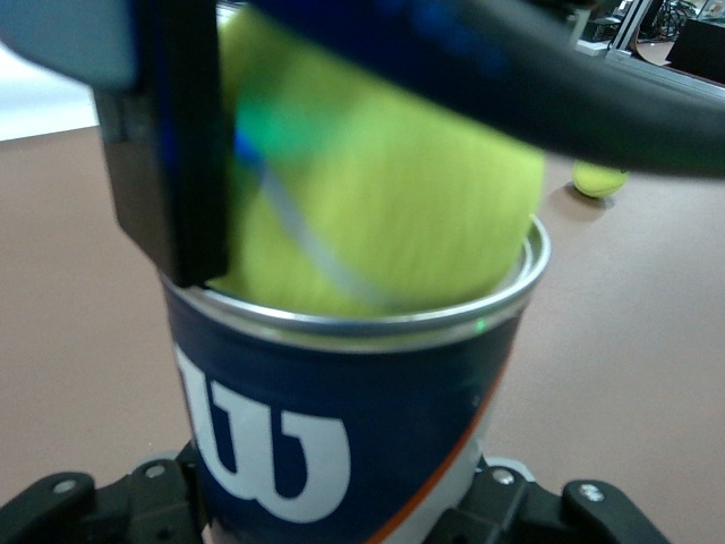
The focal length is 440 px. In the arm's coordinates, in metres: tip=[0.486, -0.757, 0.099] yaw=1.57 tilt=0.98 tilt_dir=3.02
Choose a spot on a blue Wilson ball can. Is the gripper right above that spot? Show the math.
Blue Wilson ball can: pixel (338, 427)
Going straight down, the gripper lands at: (315, 542)
Gap right in the image: about -0.008 m, after correcting for the viewing angle (in raw pixels, the point is right of the landing spot)
Gap up in the image: about -0.047 m, after correcting for the viewing angle (in raw pixels, the point is above the landing spot)
Image right, in the arm's axes = (cos(yaw), sin(yaw)) = (cos(1.57), sin(1.57)) = (0.001, 1.000)
Image up, in the arm's axes = (-sin(yaw), cos(yaw)) = (-1.000, 0.001)
Move = gap right * image right + gap up * image up = -0.008 * (0.001, 1.000) + (-0.047) * (-1.000, 0.001) = (0.047, -0.008) m
Goal = tip + move = (0.486, -0.757) + (0.047, -0.008) = (0.533, -0.765) m
Distance to move = sqrt(0.047^2 + (-0.008)^2) = 0.048 m
Lined up (within 0.02 m)? 0.048 >= 0.02, so no
